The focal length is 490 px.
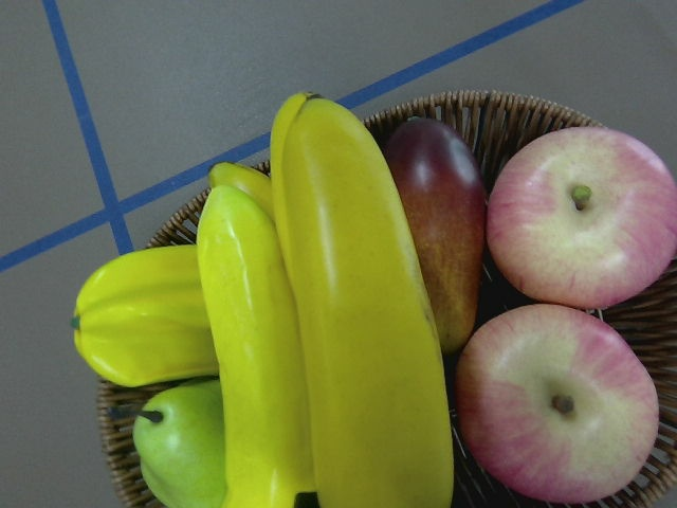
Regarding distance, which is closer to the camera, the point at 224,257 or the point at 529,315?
the point at 224,257

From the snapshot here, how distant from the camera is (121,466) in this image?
248 mm

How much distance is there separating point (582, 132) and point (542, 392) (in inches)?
4.48

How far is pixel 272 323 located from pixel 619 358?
5.46 inches

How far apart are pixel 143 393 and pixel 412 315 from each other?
0.189 metres

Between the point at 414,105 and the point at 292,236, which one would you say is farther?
the point at 414,105

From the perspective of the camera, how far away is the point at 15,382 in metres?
0.310

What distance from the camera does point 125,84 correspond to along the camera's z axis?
352mm

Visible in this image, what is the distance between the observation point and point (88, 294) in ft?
0.729

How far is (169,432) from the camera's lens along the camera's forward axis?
198mm

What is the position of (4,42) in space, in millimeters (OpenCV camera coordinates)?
(-259, -162, 376)

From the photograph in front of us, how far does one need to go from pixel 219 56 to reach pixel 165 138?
0.070 metres

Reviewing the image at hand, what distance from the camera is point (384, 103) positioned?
32.3 centimetres

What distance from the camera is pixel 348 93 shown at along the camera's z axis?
32.7cm

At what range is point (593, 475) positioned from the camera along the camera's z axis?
189mm

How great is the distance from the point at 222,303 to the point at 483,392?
11.3cm

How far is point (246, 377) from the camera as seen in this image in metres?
0.169

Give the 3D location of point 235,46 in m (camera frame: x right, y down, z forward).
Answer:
(-0.074, -0.147, 0.348)

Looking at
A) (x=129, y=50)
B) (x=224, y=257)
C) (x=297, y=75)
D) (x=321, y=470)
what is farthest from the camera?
(x=129, y=50)

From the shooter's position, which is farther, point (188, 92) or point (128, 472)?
point (188, 92)

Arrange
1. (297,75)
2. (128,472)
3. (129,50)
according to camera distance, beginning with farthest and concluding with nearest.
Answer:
(129,50)
(297,75)
(128,472)

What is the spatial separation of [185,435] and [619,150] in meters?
0.216

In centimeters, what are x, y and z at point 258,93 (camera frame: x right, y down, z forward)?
(-5.5, -10.9, 33.6)
